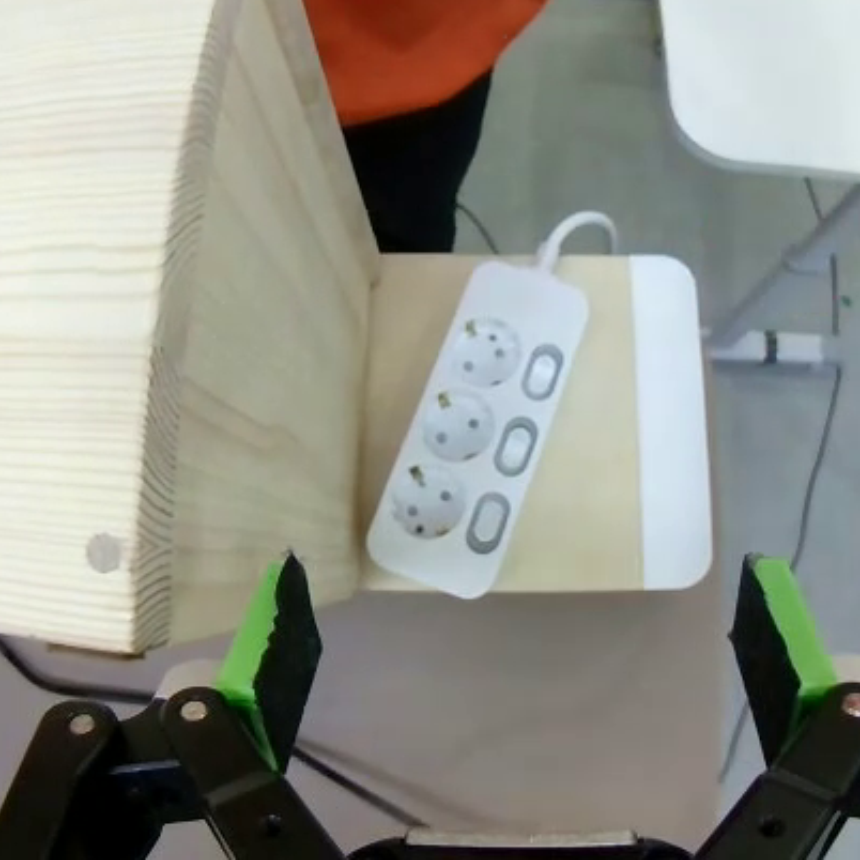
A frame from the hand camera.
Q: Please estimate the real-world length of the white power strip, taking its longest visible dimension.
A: 0.18 metres
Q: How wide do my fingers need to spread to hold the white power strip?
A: 0.07 metres
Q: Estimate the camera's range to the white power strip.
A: 0.39 metres
